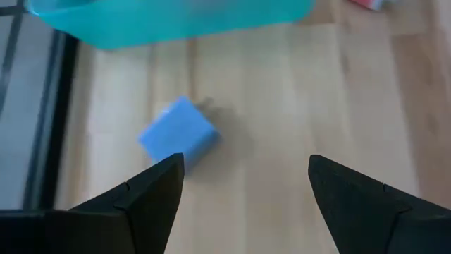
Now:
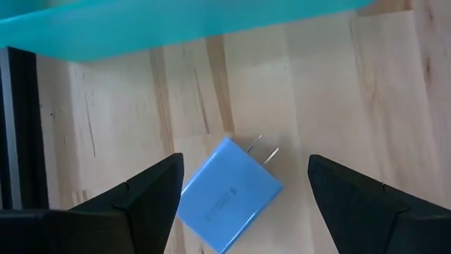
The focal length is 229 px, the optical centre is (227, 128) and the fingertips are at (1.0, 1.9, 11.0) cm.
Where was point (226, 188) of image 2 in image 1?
[177, 128]
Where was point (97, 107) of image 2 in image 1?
[110, 81]
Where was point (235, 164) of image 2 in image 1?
[187, 115]
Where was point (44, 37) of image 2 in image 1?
[86, 25]
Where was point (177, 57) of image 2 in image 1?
[166, 51]
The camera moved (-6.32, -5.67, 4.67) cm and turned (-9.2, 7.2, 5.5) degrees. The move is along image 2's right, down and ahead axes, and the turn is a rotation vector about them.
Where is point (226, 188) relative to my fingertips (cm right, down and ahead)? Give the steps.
Match in image 1: (177, 128)
Lens distortion: small
With the camera's turn undone = (177, 128) rotated by (9.2, -7.2, -5.5) degrees = (143, 97)
Parallax in y = 97 - 188 = -91 px
Pixels from centre = 97 - 128 = -31 px
Depth = (focal length * move down - pixels from centre * move ahead) / parallax = (229 * (-5.67) - (-31) * 4.67) / (-91) = (-1298.43 - (-144.77)) / (-91) = -1153.66 / (-91) = 12.7 cm
Right of the camera = (x - centre x) * depth / focal length = (226 - 227) * 12.7 / 229 = -0.1 cm
Down from the camera = (y - centre y) * depth / focal length = (188 - 128) * 12.7 / 229 = 3.3 cm
Offset = (right, down, depth) - fingertips = (-0.1, 3.3, 12.7) - (1.0, 1.9, 11.0) = (-1.1, 1.4, 1.7) cm
Between the fingers? no
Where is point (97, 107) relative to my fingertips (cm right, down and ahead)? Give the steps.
Match in image 1: (110, 81)
Lens distortion: small
With the camera's turn undone = (110, 81) rotated by (9.2, -7.2, -5.5) degrees = (58, 50)
Parallax in y = 50 - 107 = -57 px
Pixels from centre = 50 - 128 = -78 px
Depth = (focal length * move down - pixels from centre * move ahead) / parallax = (229 * (-5.67) - (-78) * 4.67) / (-57) = (-1298.43 - (-364.26)) / (-57) = -934.17 / (-57) = 16.4 cm
Right of the camera = (x - centre x) * depth / focal length = (97 - 227) * 16.4 / 229 = -9.3 cm
Down from the camera = (y - centre y) * depth / focal length = (107 - 128) * 16.4 / 229 = -1.5 cm
Offset = (right, down, depth) - fingertips = (-9.3, -1.5, 16.4) - (1.0, 1.9, 11.0) = (-10.3, -3.4, 5.4) cm
Between the fingers? no
